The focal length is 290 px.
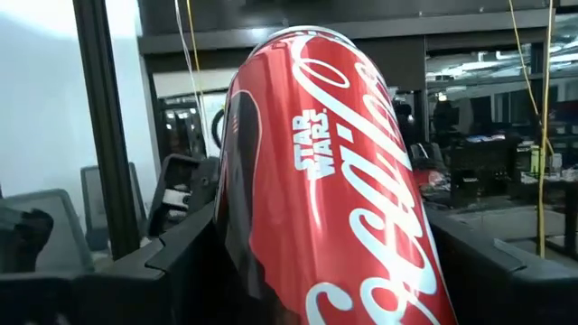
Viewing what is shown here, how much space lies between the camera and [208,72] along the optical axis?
323.8 cm

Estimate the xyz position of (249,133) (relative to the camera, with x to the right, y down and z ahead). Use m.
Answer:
(-0.013, -0.008, 0.085)

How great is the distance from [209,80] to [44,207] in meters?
2.145

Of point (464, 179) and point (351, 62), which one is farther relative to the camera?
point (464, 179)

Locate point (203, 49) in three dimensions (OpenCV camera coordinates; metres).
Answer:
(-0.991, -1.229, 3.158)

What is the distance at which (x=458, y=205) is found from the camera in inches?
84.60

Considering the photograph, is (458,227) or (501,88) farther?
(501,88)

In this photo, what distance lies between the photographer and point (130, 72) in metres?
3.027

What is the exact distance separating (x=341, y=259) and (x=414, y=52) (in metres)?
3.742

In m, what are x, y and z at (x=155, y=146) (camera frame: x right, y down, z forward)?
(-1.527, -0.170, 3.190)

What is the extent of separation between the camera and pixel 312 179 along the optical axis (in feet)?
0.237

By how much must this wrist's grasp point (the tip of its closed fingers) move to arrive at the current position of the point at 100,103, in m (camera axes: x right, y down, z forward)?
(-0.311, -0.109, 0.337)

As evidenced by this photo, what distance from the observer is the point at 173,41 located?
3147 millimetres

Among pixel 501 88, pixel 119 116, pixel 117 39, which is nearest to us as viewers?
pixel 119 116

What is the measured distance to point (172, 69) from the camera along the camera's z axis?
324.2 cm

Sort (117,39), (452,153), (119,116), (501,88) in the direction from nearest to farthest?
(119,116), (452,153), (117,39), (501,88)

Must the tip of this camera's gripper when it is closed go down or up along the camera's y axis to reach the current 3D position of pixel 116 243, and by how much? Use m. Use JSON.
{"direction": "down", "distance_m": 0.114}

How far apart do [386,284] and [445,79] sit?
3.923 metres

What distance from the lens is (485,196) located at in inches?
83.00

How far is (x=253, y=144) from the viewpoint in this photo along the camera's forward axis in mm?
82

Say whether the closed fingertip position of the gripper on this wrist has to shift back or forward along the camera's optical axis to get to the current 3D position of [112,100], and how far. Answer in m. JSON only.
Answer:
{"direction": "forward", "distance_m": 0.345}

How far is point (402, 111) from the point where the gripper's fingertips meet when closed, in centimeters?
365.9

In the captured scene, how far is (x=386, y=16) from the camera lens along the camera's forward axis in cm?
317.7

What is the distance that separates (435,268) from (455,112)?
394.7cm

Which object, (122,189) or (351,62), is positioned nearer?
(351,62)

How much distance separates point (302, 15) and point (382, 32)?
895 millimetres
